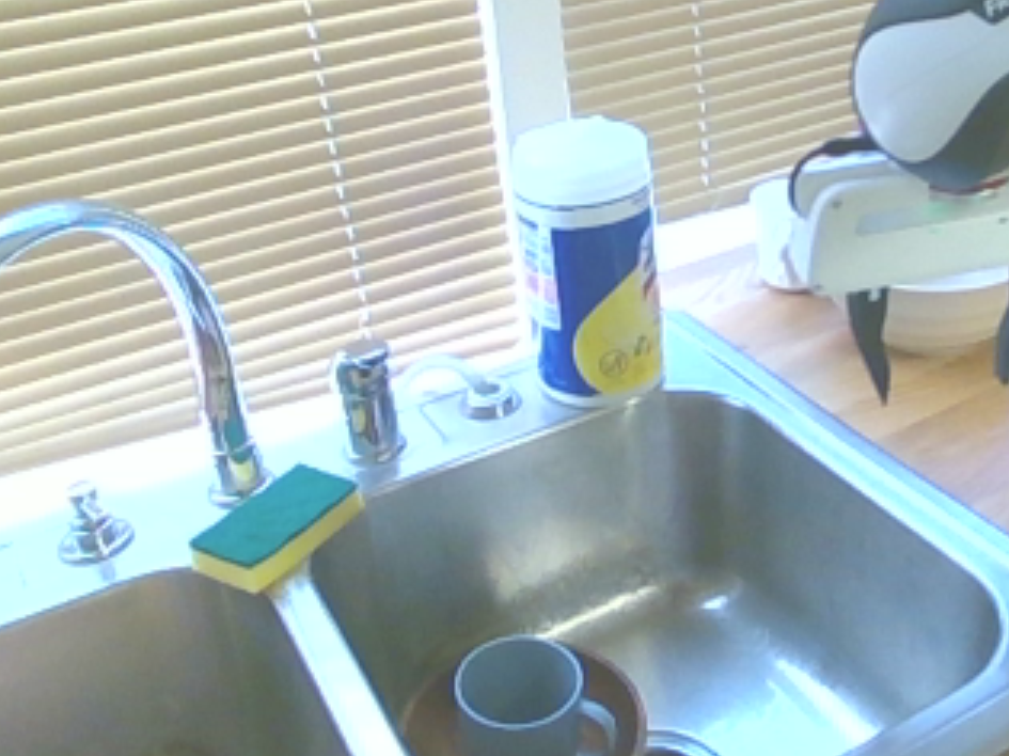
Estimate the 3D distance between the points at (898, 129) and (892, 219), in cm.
17.2
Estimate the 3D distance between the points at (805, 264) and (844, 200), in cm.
4.5
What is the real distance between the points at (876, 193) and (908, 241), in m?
0.042
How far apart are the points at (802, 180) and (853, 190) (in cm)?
3.0
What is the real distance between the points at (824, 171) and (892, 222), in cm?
5.2
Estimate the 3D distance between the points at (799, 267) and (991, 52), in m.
0.243
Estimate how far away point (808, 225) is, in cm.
73.5
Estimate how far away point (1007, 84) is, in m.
0.534
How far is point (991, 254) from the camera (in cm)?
77.0
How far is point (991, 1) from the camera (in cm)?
53.0
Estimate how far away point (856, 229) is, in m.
0.744
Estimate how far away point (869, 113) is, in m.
0.596
